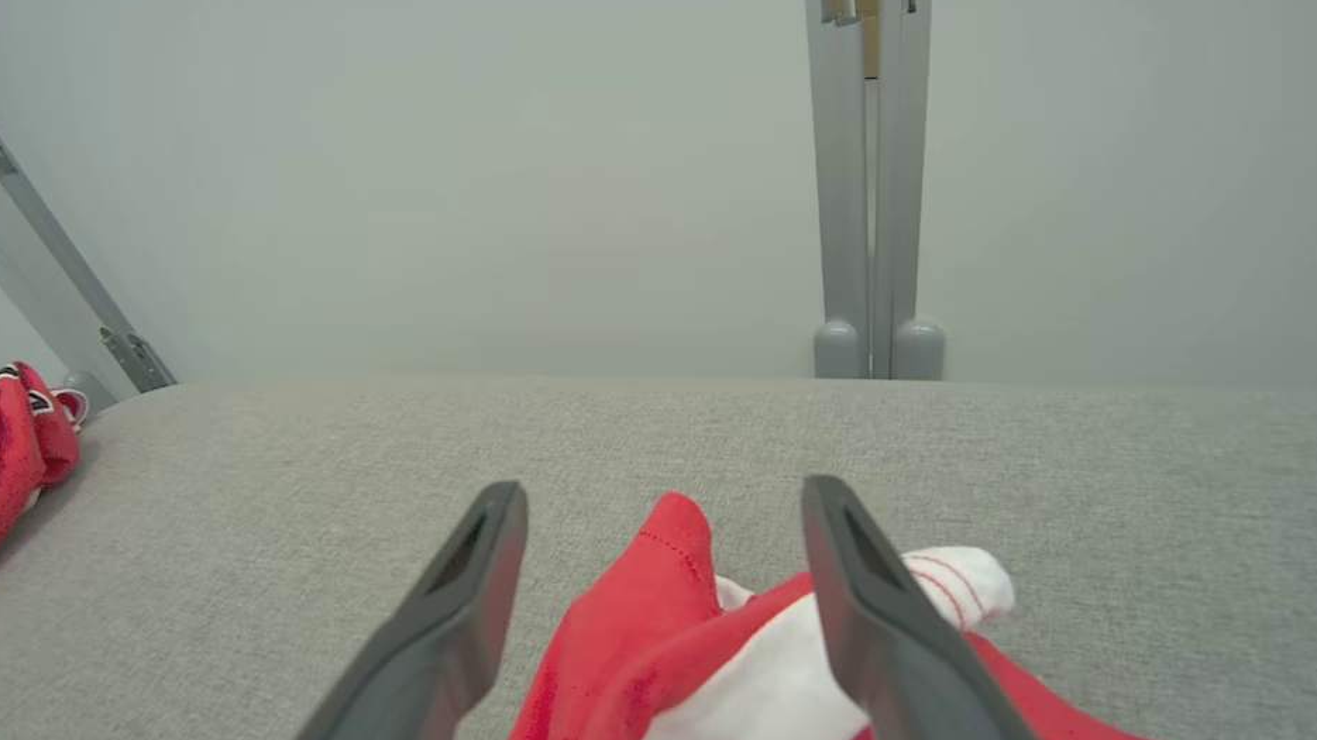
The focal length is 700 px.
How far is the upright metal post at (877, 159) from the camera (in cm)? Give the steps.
True span: about 7.7 cm
Opposite edges: (814, 161), (924, 158)
Span in the image = sqrt((924 - 814)^2 + (161 - 158)^2) = 110 px
Distance = focal length * true span / span in the image = 700 * 7.7 / 110 = 49.0 cm
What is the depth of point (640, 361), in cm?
70.4
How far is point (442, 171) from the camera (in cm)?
64.0
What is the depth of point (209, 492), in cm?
35.0
